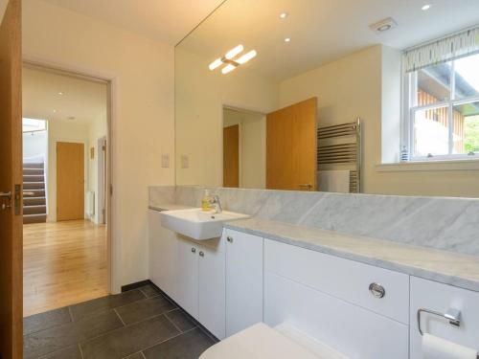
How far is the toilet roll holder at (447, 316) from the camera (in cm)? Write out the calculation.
Edges: (417, 321), (460, 321)
Real size ~ 11.6 cm
Apparent size = 460 - 417 = 43 px
Focal length ~ 250 px
Distance = focal length * real size / apparent size = 250 * 11.6 / 43 = 67.4 cm
